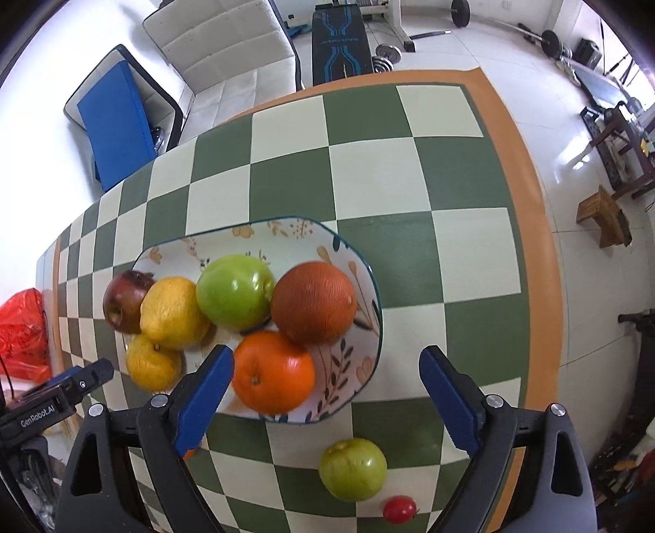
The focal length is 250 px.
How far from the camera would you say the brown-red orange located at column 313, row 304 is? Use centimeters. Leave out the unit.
14.3
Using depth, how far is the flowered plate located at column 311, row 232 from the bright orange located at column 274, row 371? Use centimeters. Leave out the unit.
10.0
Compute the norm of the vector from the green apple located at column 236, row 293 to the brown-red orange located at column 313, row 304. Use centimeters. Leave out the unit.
5.4
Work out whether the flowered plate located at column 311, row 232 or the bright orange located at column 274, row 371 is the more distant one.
flowered plate
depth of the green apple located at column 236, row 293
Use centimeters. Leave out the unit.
15.7
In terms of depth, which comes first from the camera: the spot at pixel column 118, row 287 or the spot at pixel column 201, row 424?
spot at pixel column 201, row 424
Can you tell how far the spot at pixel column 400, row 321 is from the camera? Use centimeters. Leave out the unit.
18.7
